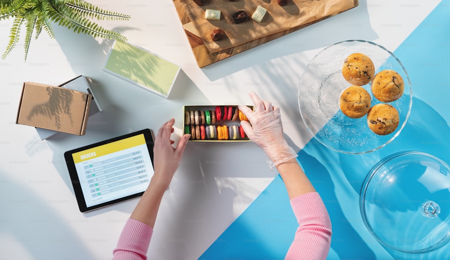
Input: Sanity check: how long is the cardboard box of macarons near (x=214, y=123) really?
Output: 16.6 cm
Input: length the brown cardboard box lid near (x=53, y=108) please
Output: 16.9 cm
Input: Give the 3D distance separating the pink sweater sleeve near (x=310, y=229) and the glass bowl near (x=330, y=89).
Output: 36.6 cm
